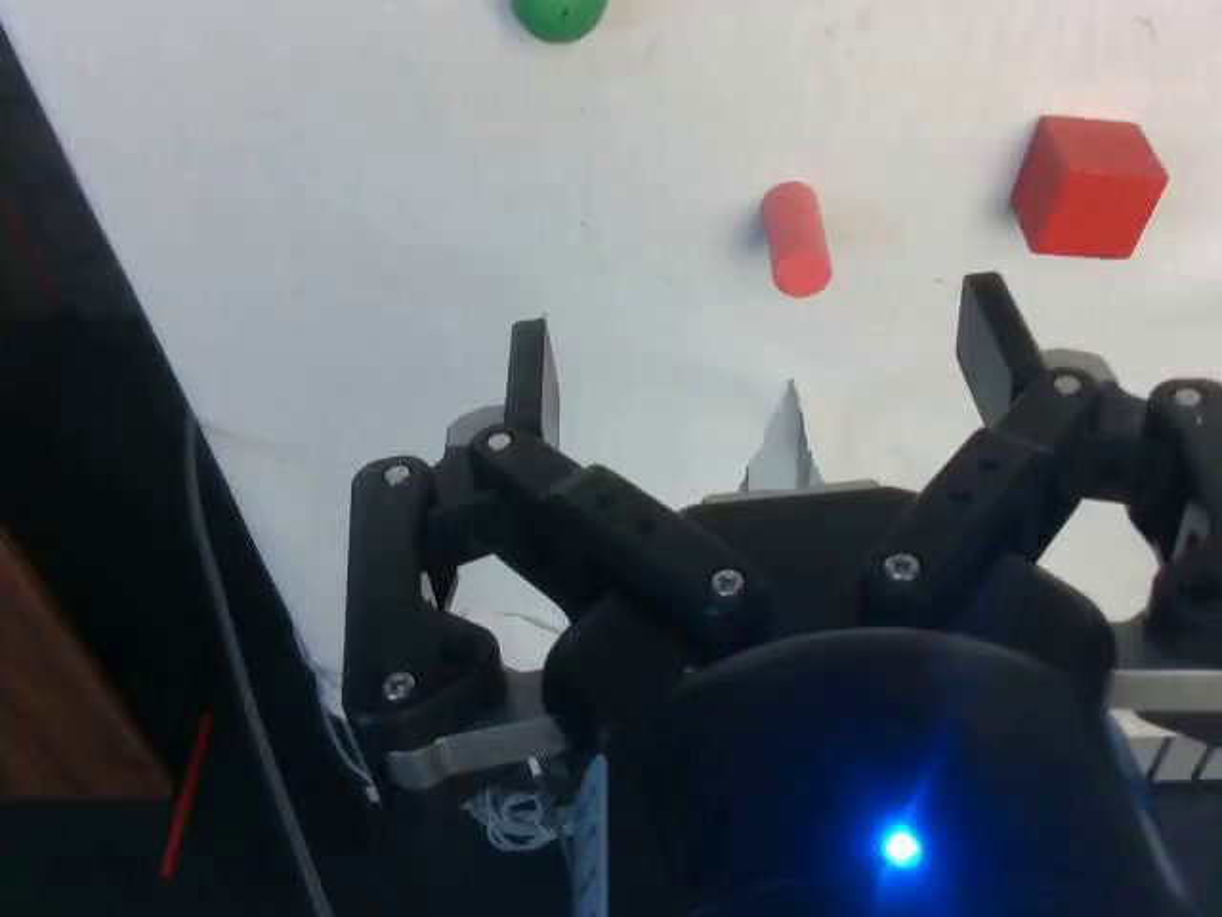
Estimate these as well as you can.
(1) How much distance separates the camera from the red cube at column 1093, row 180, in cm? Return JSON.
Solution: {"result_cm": 54.5}
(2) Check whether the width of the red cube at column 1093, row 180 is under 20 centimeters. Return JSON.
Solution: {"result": true}
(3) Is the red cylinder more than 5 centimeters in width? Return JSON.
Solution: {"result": false}
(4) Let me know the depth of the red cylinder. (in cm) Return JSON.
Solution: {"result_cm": 57.4}
